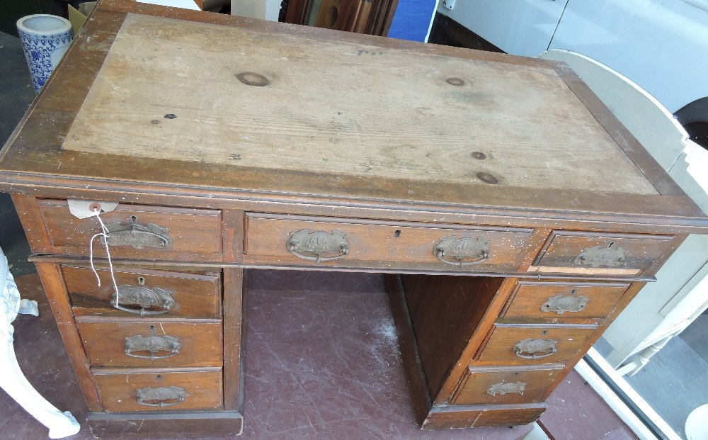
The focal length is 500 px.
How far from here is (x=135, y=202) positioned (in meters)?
0.82

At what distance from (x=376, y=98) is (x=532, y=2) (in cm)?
190

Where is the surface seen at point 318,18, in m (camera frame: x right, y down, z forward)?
(-0.19, -1.08, 2.66)

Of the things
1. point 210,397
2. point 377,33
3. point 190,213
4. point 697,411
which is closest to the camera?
point 190,213

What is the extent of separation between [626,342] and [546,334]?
0.59m

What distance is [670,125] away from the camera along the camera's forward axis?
4.68 ft

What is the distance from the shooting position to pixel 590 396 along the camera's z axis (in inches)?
64.4

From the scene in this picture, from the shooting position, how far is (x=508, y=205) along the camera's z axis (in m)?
0.94

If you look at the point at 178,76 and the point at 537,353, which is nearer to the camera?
the point at 178,76

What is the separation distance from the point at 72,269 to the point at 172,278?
176 mm

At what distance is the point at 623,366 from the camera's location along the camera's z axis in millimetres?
1738

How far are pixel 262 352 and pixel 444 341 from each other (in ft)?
1.89

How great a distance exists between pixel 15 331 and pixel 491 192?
138cm

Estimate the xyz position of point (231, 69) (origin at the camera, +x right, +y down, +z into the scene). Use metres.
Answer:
(-0.28, -0.34, 1.14)

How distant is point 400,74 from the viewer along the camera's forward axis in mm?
1274

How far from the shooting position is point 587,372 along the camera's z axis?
168cm

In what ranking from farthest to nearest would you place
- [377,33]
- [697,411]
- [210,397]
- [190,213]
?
1. [377,33]
2. [697,411]
3. [210,397]
4. [190,213]

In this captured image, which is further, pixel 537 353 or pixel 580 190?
pixel 537 353

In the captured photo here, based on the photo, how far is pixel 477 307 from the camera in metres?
1.21

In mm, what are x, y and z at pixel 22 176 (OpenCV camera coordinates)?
(-510, -66, 768)

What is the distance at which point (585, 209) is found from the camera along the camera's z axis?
3.20 ft

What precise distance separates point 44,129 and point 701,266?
1.62 meters

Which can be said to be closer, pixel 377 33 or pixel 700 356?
pixel 700 356
